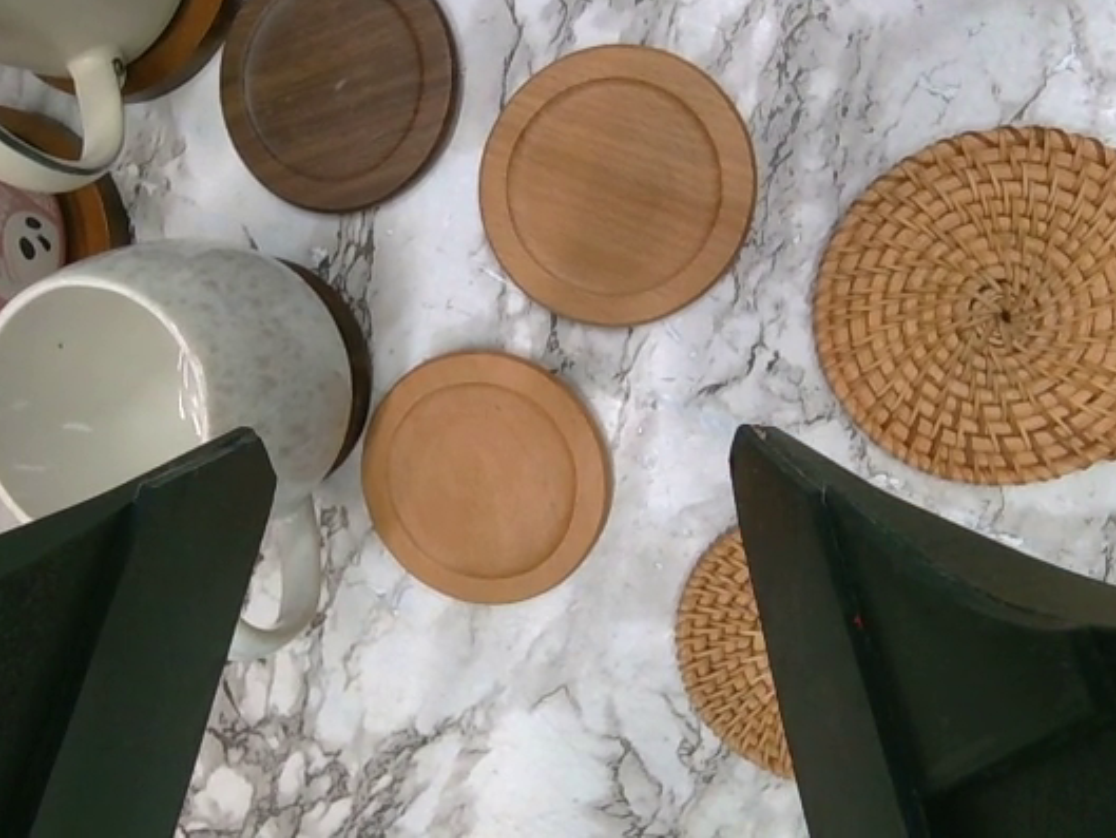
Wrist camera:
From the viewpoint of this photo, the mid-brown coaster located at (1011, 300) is 245 mm away.
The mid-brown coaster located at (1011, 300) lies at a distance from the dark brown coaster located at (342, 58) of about 229 mm.
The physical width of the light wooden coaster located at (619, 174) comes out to 89 mm.
